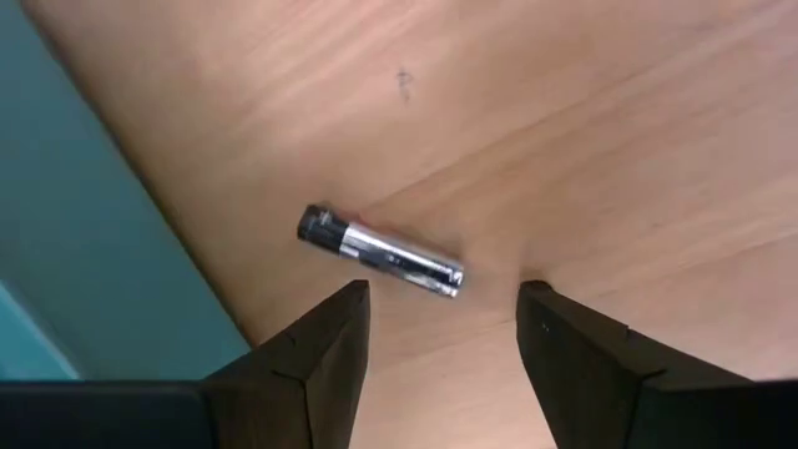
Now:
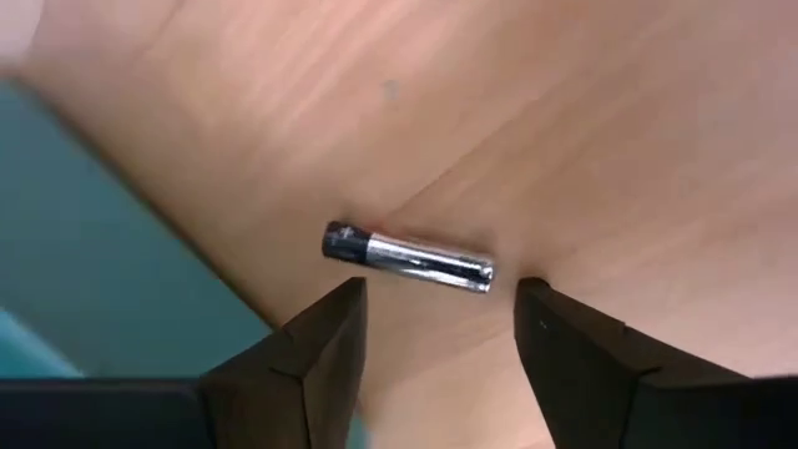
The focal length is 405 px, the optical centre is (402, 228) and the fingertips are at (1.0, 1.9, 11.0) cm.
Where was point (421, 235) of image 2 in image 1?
[400, 231]
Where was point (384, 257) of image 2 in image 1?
[359, 248]
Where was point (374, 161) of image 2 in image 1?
[370, 148]
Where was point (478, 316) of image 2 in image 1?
[440, 320]
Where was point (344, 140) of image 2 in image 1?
[344, 121]
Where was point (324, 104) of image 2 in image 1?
[332, 80]
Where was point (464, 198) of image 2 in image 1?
[450, 201]
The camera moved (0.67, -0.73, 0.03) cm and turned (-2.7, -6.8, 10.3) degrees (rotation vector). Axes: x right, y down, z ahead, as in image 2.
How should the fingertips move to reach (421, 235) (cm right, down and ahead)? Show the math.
In image 1: (400, 231)
Lens distortion: small
With the camera's turn undone = (400, 231) rotated by (2.7, 6.8, -10.3) degrees = (447, 208)
Disparity in y = 208 - 235 = -27 px
Pixels from centre = 208 - 228 = -20 px
Depth = (focal length × move down - pixels from centre × move ahead) / disparity = (405 × (-0.73) - (-20) × 0.03) / (-27) = (-295.65 - (-0.6)) / (-27) = -295.05 / (-27) = 10.9 cm
Right of the camera = (x - centre x) × depth / focal length = (421 - 402) × 10.9 / 405 = 0.5 cm
Down from the camera = (y - centre y) × depth / focal length = (235 - 228) × 10.9 / 405 = 0.2 cm
From the fingertips = (right, down, depth) - fingertips = (0.5, 0.2, 10.9) - (1.0, 1.9, 11.0) = (-0.5, -1.7, -0.1) cm
Would closing now pinch that exact spot? maybe
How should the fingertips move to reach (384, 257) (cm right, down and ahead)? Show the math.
In image 1: (359, 248)
Lens distortion: small
With the camera's turn undone = (359, 248) rotated by (2.7, 6.8, -10.3) degrees = (410, 232)
Disparity in x = 410 - 384 = 26 px
Pixels from centre = 410 - 402 = 8 px
Depth = (focal length × move right - pixels from centre × move ahead) / disparity = (405 × 0.67 - 8 × 0.03) / 26 = (271.35 - 0.24) / 26 = 271.11 / 26 = 10.4 cm
Right of the camera = (x - centre x) × depth / focal length = (384 - 402) × 10.4 / 405 = -0.5 cm
Down from the camera = (y - centre y) × depth / focal length = (257 - 228) × 10.4 / 405 = 0.7 cm
From the fingertips = (right, down, depth) - fingertips = (-0.5, 0.7, 10.4) - (1.0, 1.9, 11.0) = (-1.5, -1.2, -0.6) cm
Would closing now pinch that exact spot? maybe
